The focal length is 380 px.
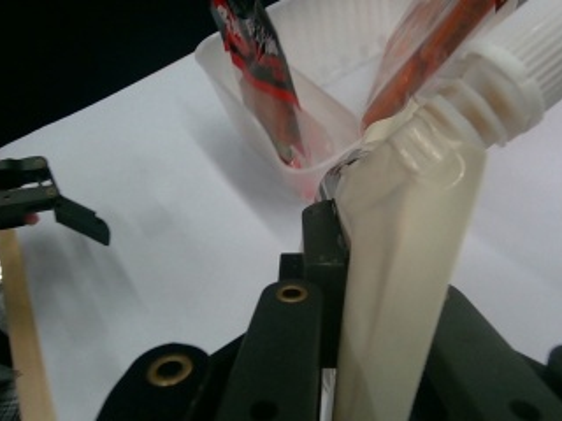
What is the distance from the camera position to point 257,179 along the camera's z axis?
332mm

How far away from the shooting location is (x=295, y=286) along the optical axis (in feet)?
0.253

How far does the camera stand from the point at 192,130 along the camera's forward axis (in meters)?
0.392

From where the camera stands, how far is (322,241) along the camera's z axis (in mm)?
88

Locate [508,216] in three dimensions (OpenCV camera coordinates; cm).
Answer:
(16.0, 0.4, 25.8)

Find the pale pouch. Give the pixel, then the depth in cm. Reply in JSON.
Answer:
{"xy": [408, 264], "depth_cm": 6.3}

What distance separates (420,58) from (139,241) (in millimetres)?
257

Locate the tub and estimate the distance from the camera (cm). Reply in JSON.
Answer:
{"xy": [320, 114], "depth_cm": 26.7}

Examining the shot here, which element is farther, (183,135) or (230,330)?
(183,135)

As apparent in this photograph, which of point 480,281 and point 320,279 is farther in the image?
point 480,281

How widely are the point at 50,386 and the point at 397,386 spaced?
11.25 inches

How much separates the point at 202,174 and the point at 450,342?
1.025 ft

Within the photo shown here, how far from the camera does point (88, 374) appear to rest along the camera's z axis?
0.265 metres

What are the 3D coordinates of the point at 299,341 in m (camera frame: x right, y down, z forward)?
(0.003, 0.021, 0.061)

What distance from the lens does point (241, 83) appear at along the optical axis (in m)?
0.271

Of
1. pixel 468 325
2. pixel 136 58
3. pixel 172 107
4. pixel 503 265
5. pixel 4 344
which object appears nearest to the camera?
pixel 468 325

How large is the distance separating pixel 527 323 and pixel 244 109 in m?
0.228

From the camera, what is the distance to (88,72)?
2.824 ft

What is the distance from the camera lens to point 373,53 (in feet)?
1.307
